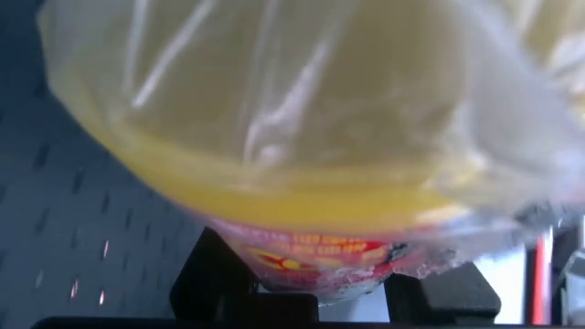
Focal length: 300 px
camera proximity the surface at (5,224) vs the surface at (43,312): surface at (5,224)
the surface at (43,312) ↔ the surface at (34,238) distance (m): 0.048
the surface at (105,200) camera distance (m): 0.181
